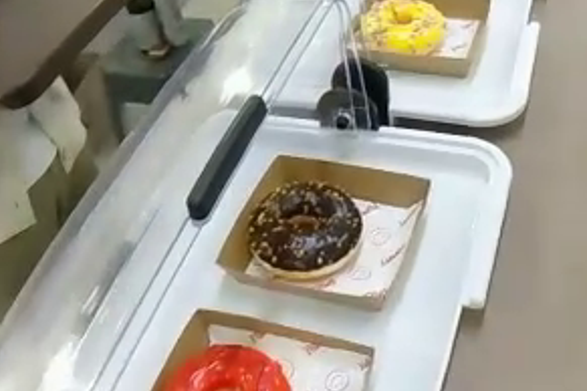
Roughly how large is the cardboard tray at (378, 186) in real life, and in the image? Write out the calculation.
Physical span ≈ 14.3 cm
Edge pixels: (240, 211), (412, 246)
Span in pixels = √((412 − 240)² + (246 − 211)²) = 176 px
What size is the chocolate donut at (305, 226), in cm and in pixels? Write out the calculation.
Physical span ≈ 9.1 cm
Edge pixels: (249, 230), (362, 230)
Span in pixels = 362 − 249 = 113 px
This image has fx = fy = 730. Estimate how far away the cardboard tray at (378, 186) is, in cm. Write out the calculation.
Depth = focal length × physical span / span in pixels = 730 × 14.3 / 176 = 59.3 cm
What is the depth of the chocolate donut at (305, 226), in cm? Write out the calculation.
Depth = focal length × physical span / span in pixels = 730 × 9.1 / 113 = 58.8 cm
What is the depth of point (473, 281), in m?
0.54
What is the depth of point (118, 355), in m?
0.34
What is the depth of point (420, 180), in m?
0.60
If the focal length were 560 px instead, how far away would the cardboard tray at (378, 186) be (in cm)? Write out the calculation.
Depth = focal length × physical span / span in pixels = 560 × 14.3 / 176 = 45.5 cm
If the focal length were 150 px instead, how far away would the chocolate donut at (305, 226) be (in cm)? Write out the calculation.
Depth = focal length × physical span / span in pixels = 150 × 9.1 / 113 = 12.1 cm
